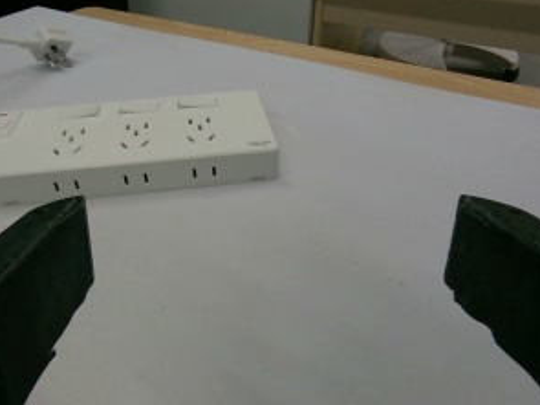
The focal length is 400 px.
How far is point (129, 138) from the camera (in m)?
0.27
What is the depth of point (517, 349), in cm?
7.5
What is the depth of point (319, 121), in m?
0.32
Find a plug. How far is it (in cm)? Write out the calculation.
Pixel: (52, 43)
Endpoints: (26, 47), (70, 47)
Apparent size = 70 - 26 = 44 px
Physical size ≈ 4.4 cm
Distance from the camera = focal length · physical size / apparent size = 400 · 4.4 / 44 = 40.0 cm
